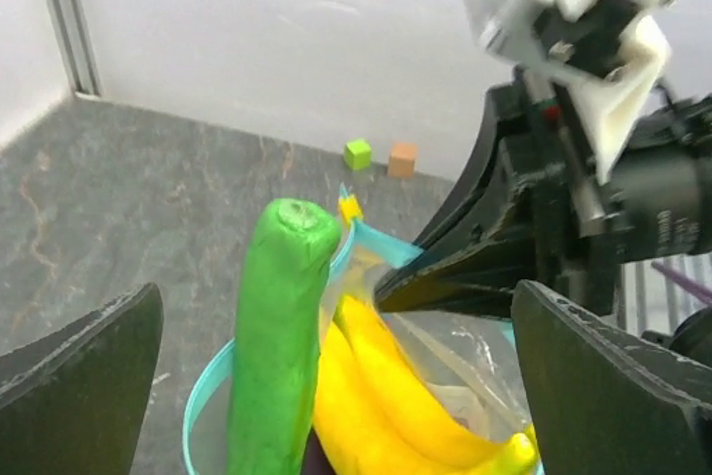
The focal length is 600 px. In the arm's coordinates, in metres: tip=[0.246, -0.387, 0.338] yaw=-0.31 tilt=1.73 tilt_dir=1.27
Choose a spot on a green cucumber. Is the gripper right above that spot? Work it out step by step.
Green cucumber: at (279, 346)
Where the gripper would land: below the image
Offset right in the image ≈ -0.020 m
Offset up in the image ≈ 0.038 m
Image right, in the arm's axes = (cos(yaw), sin(yaw)) = (cos(-0.31), sin(-0.31)) = (0.952, -0.305)
Image up, in the arm's axes = (-sin(yaw), cos(yaw)) = (0.305, 0.952)
Move = offset right · image right + offset up · image up = -0.020 · (0.952, -0.305) + 0.038 · (0.305, 0.952) = (-0.007, 0.042) m
Goal = tip + move = (0.246, -0.387) + (-0.007, 0.042) = (0.239, -0.345) m
Length of the move = √((-0.007)² + 0.042²) = 0.043 m
Lined up (within 0.02 m)? 0.043 ≥ 0.02, so no
